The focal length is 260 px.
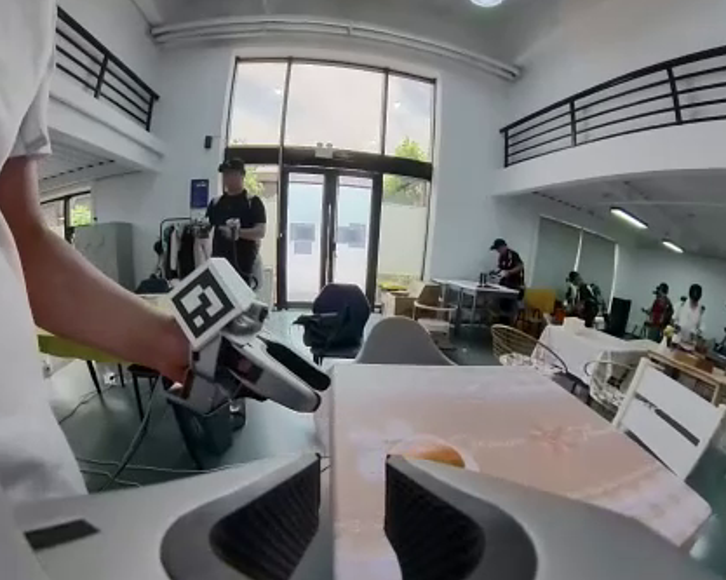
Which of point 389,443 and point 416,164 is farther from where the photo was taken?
point 416,164

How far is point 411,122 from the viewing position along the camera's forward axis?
14.428ft

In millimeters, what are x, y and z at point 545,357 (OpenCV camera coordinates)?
(1455, 495, 1807)

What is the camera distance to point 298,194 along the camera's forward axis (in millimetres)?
4296

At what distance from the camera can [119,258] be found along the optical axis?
10.027 ft

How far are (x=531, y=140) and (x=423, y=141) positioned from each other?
1823 mm

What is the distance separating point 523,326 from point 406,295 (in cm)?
234.9

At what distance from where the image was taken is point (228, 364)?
0.788 ft

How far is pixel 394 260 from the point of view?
15.531 feet

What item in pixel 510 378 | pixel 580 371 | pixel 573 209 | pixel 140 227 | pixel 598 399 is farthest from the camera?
pixel 573 209

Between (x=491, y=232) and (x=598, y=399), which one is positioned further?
(x=491, y=232)

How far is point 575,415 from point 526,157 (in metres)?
4.84

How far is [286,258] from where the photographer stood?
4.41 meters

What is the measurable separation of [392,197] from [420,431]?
453.2 centimetres

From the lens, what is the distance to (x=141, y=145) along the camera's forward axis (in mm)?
2926

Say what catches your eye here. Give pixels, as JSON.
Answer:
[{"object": "roll", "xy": [437, 455]}]

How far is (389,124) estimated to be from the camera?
14.237 ft

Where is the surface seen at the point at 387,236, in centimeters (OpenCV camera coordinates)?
(42.5, -95.2, 464.9)
